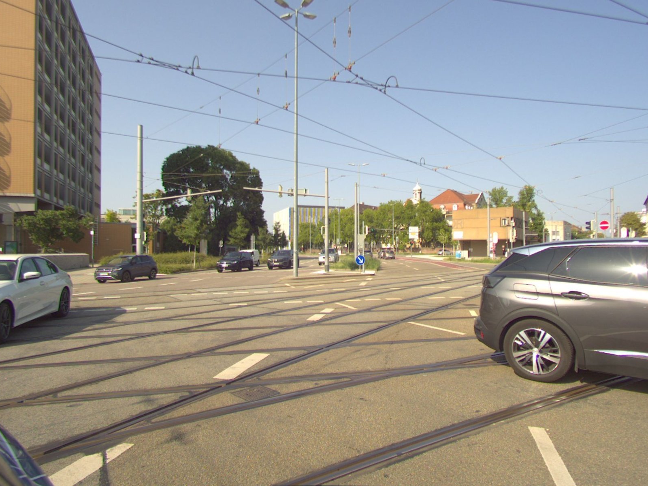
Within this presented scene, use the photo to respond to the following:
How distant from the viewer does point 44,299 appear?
330 inches

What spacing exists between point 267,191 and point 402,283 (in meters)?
15.1

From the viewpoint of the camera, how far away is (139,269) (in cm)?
2455

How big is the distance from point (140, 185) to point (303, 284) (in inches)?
720

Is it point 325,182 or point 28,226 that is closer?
point 325,182

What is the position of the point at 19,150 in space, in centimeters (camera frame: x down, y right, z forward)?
(-998, -3371, 4477)

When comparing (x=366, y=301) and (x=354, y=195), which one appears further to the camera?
(x=354, y=195)

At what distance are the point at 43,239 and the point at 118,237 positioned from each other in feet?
30.4

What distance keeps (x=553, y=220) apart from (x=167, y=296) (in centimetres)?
1136

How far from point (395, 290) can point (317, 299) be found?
3.53m

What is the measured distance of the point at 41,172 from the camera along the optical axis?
158ft

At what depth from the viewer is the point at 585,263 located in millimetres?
4312

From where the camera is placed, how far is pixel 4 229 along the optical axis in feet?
156

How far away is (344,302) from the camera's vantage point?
1071cm

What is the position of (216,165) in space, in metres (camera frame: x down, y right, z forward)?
(-13.03, -18.45, 69.62)

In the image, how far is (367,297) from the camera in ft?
38.7

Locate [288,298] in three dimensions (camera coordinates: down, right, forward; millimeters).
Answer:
(1540, -1019, 11580)

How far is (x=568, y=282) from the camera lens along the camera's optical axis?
430 centimetres

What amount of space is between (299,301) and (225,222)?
6070cm

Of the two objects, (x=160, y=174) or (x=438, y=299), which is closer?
(x=438, y=299)

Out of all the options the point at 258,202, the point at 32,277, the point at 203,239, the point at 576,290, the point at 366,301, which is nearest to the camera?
the point at 576,290

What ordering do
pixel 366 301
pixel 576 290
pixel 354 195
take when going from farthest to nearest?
pixel 354 195 → pixel 366 301 → pixel 576 290

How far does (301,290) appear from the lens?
1393 cm
